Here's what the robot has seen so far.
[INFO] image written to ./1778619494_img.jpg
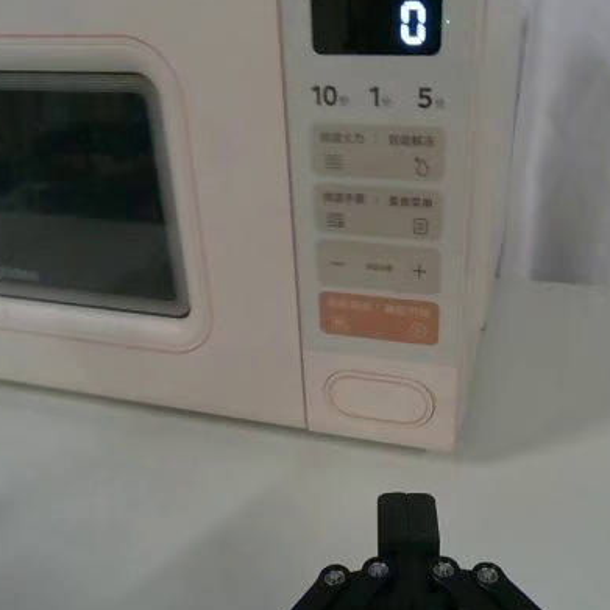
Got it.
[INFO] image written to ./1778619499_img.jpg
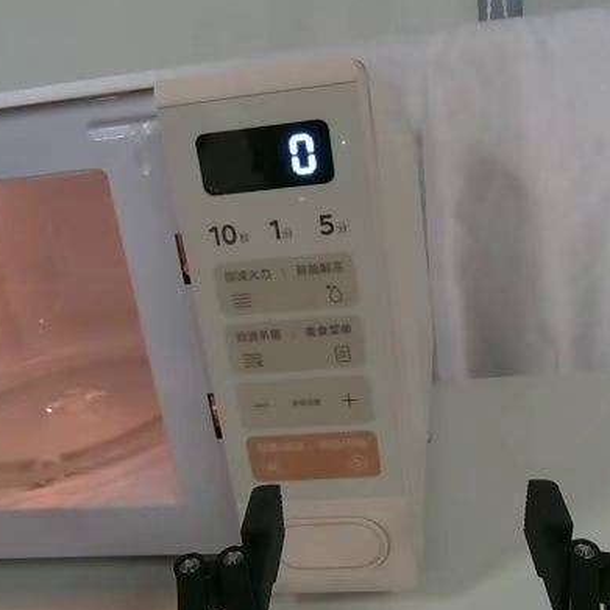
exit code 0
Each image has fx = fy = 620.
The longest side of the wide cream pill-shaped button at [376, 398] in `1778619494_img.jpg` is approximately 5.7 cm.
